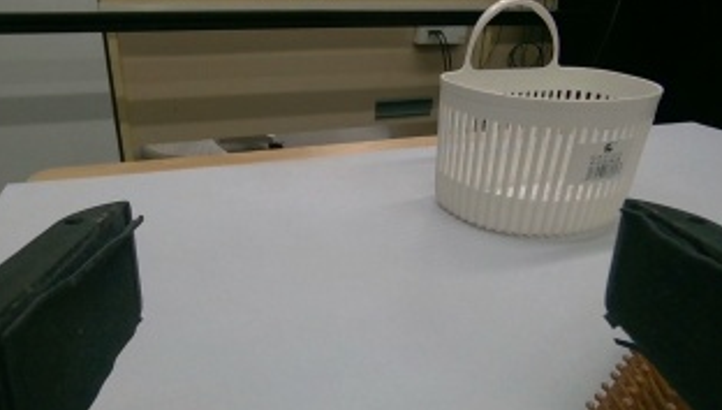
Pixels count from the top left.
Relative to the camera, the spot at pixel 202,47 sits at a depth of 136.5 cm.
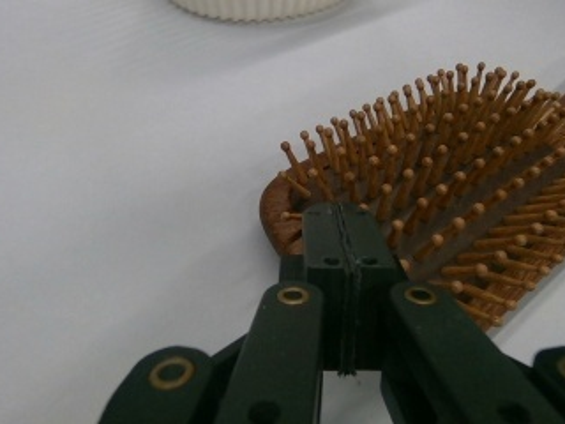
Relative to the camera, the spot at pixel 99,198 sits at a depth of 15.2 cm.
